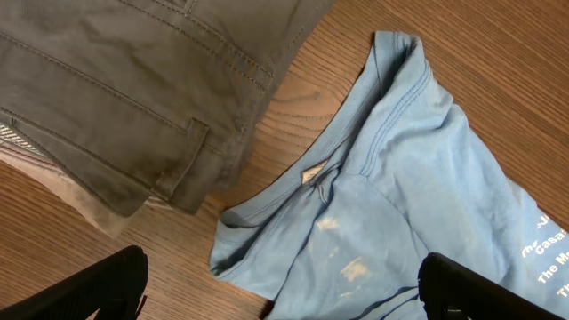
How distant is the point at [158, 262] from the collar at [293, 181]?
[a] 9.2 in
[b] 3.1 in
[c] 5.3 in

[c] 5.3 in

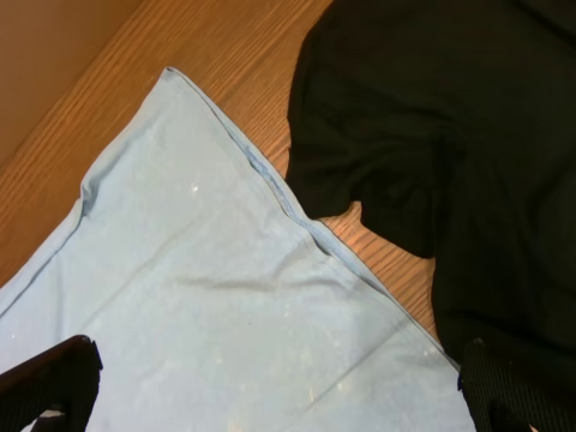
How distant is the table at [71, 142] from the point at [210, 361]?
[a] 12.3 in
[b] 21.8 in
[c] 7.0 in
[d] 38.6 in

[a] 12.3 in

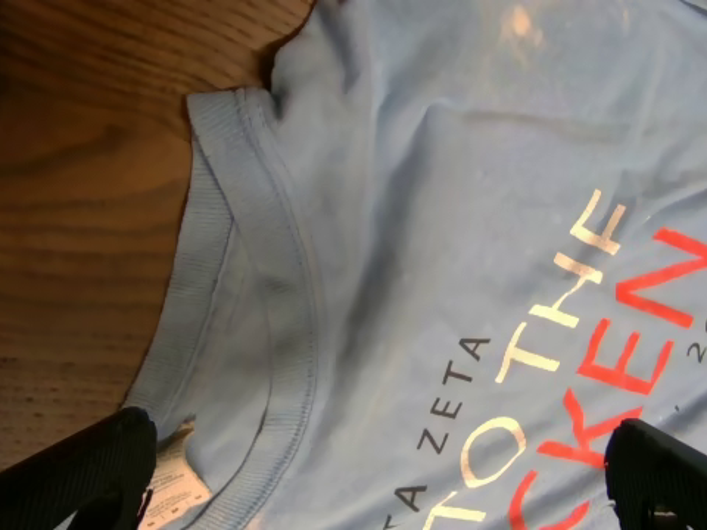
How distant is the point at [373, 402] from the shirt at [501, 221]?
[a] 0.5 in
[b] 1.9 in
[c] 1.0 in
[d] 3.6 in

[d] 3.6 in

